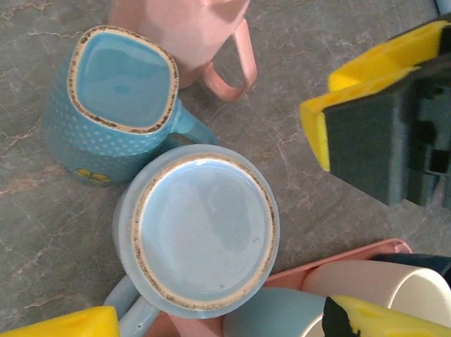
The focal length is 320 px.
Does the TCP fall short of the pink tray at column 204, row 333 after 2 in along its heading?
yes

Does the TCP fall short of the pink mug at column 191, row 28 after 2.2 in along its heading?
yes

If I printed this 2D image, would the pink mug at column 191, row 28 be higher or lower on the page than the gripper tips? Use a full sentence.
The pink mug at column 191, row 28 is higher in the 2D image.

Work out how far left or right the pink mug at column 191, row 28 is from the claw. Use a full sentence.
The TCP must translate sideways to align with the pink mug at column 191, row 28, by 1.7 cm left.

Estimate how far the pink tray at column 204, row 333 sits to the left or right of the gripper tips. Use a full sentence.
The off-center distance of the pink tray at column 204, row 333 from the gripper centerline is 1.2 cm left.

